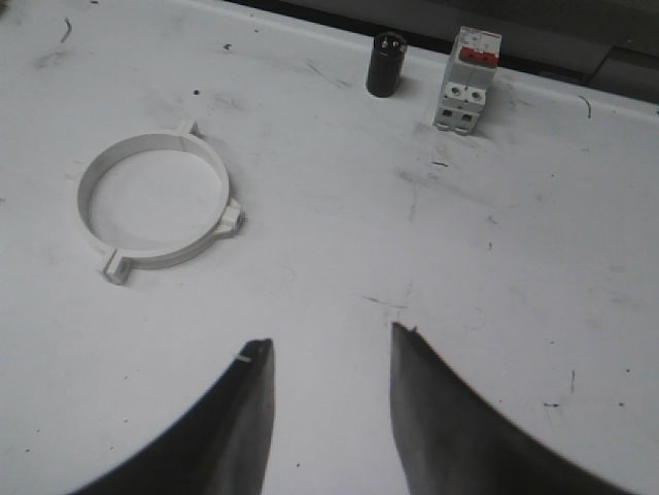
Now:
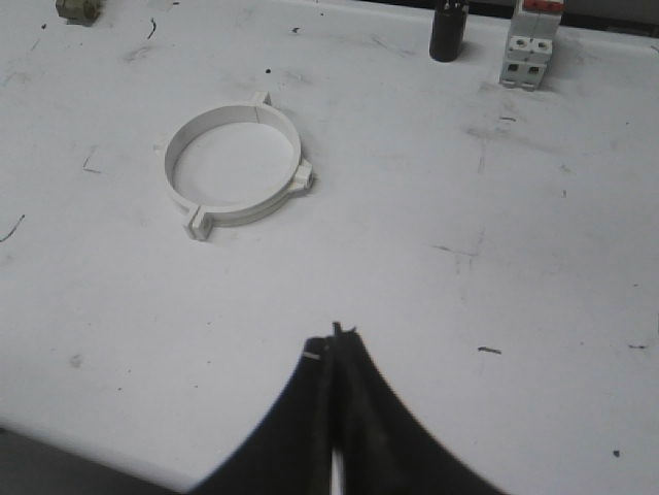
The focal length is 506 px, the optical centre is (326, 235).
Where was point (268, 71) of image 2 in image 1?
[196, 93]
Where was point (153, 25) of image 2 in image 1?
[68, 26]
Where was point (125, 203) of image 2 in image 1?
[30, 239]
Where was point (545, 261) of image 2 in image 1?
[468, 317]
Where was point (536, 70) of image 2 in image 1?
[470, 117]
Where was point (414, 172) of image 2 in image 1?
[346, 216]
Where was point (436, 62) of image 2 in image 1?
[371, 96]
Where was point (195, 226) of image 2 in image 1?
[110, 272]
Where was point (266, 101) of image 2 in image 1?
[193, 131]
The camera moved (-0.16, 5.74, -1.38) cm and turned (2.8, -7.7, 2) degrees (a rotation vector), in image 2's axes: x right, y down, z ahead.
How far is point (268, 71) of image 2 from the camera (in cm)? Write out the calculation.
Same point in image 1: (196, 93)
Lens distortion: small
Corrected for the turn = (196, 93) rotated by (-2.8, 7.7, -2) degrees = (263, 126)
Disparity in y = 126 − 71 = 55 px
Pixels from centre = 126 − 235 = -109 px
Depth = (focal length × move down − pixels from centre × move ahead) ÷ disparity = (506 × 5.74 − (-109) × (-1.38)) ÷ 55 = (2904.44 − 150.42) ÷ 55 = 2754.02 ÷ 55 = 50.1 cm
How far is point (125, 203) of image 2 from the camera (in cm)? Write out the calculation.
Same point in image 1: (30, 239)
Lens distortion: small
Corrected for the turn = (30, 239) rotated by (-2.8, 7.7, -2) degrees = (115, 271)
Disparity in y = 271 − 203 = 68 px
Pixels from centre = 271 − 235 = 36 px
Depth = (focal length × move down − pixels from centre × move ahead) ÷ disparity = (506 × 5.74 − 36 × (-1.38)) ÷ 68 = (2904.44 − (-49.68)) ÷ 68 = 2954.12 ÷ 68 = 43.4 cm
